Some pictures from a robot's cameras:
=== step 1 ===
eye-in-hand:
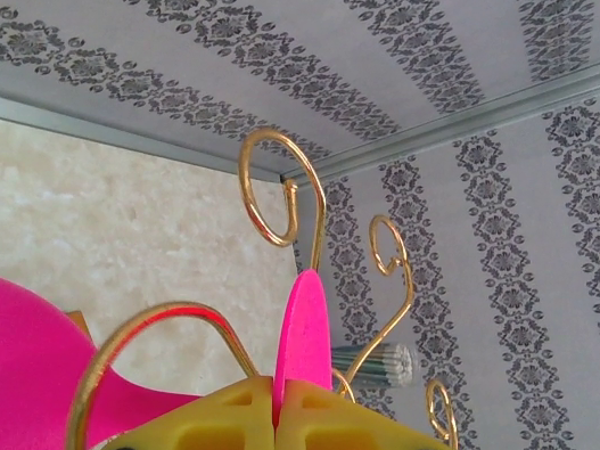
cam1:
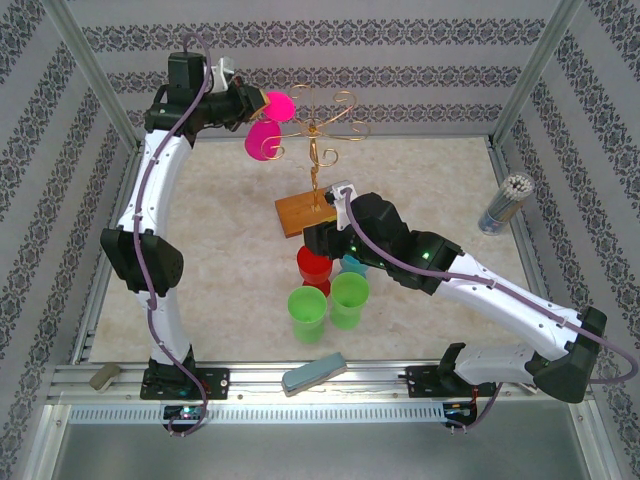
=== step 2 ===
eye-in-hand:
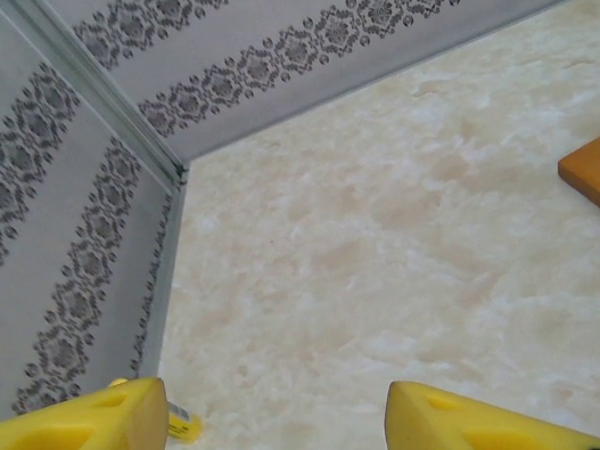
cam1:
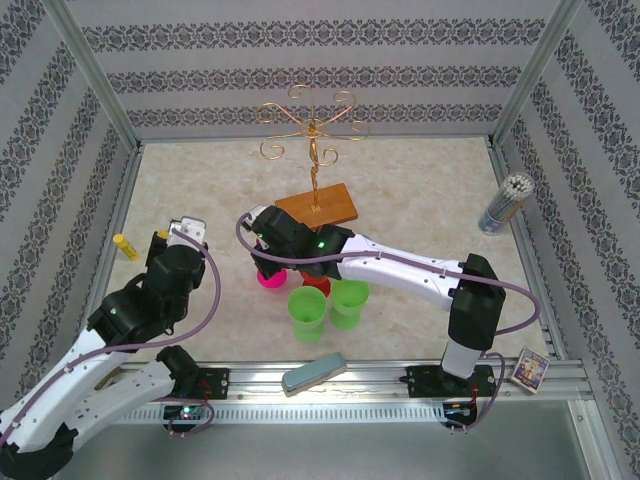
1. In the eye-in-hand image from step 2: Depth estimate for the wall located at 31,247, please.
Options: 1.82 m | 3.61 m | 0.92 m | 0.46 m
0.46 m
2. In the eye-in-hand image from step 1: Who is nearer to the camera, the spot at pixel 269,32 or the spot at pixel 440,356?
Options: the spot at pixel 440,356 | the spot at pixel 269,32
the spot at pixel 269,32
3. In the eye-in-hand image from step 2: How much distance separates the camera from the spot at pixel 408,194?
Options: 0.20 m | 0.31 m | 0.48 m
0.48 m
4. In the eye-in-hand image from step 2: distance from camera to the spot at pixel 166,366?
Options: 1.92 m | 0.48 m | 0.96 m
0.48 m
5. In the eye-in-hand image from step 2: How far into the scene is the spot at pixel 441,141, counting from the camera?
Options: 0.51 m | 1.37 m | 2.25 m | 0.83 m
0.51 m
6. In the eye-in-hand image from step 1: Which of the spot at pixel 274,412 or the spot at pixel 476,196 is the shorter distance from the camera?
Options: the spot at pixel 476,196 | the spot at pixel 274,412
the spot at pixel 274,412
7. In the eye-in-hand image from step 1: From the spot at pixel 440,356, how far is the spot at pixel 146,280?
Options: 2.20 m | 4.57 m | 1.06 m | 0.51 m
0.51 m
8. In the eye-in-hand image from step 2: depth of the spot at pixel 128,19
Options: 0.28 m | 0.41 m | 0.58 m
0.58 m
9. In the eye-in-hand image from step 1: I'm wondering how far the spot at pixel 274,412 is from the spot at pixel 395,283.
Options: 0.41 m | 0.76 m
0.76 m
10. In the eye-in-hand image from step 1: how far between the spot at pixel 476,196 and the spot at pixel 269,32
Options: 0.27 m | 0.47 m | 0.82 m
0.47 m
